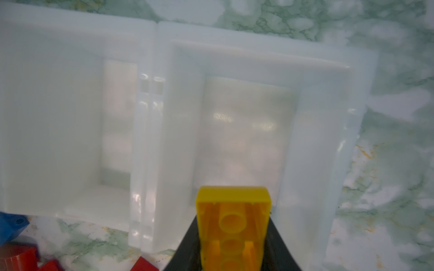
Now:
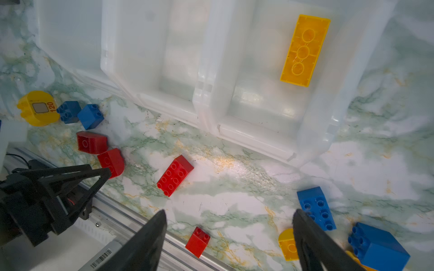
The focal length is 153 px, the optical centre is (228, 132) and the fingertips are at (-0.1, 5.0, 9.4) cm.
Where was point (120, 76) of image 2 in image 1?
[23, 209]
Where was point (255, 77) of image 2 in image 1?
[216, 161]
